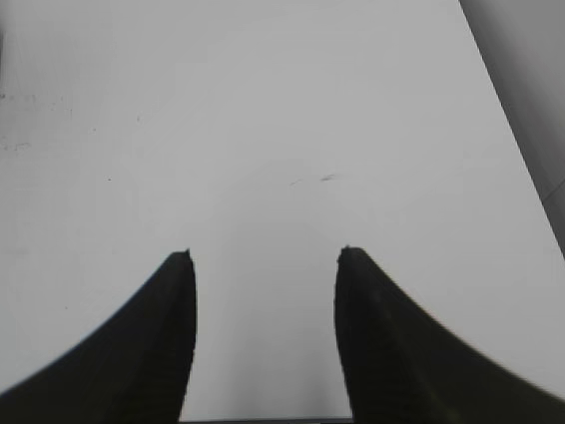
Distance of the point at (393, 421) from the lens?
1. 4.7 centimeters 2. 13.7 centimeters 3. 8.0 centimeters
3
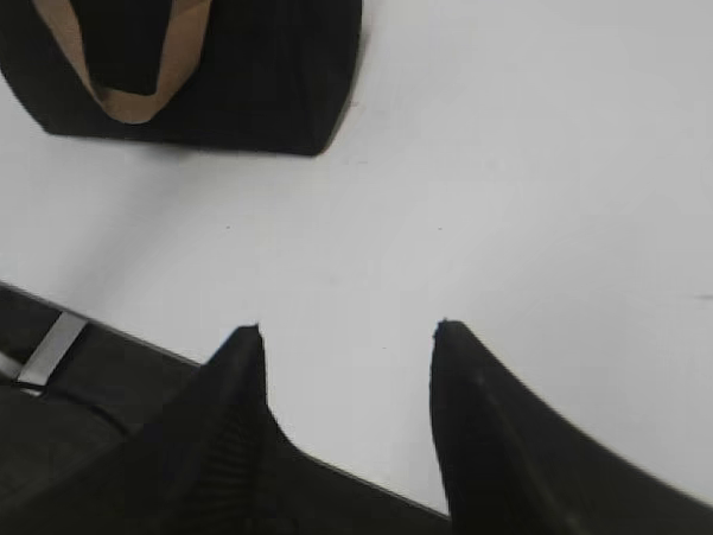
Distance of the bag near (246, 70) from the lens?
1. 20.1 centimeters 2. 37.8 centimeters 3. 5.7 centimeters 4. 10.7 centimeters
2
